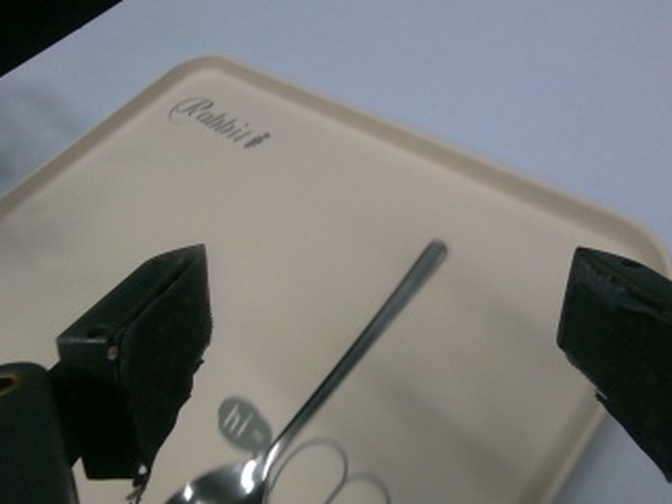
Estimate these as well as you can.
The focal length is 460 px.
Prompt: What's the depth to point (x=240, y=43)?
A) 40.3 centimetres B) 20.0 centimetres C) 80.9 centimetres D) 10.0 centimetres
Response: A)

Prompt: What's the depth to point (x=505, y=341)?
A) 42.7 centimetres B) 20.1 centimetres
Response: B)

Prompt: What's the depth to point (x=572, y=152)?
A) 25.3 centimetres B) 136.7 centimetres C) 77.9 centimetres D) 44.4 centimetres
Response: A)

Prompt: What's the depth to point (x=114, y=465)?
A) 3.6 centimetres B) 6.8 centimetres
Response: B)

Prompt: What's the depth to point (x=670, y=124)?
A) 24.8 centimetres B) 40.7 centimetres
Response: A)

